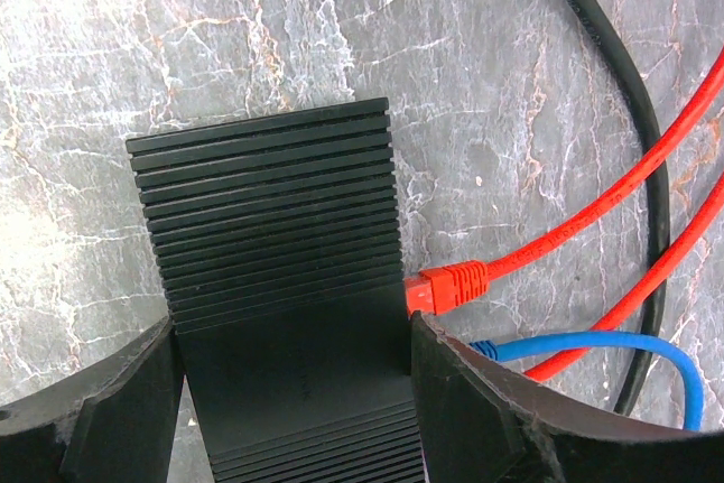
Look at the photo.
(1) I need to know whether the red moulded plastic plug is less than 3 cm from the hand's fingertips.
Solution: No.
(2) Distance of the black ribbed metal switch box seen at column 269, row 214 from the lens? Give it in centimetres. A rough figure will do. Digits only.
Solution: 13
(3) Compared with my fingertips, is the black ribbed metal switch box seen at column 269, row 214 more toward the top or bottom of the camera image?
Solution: Top.
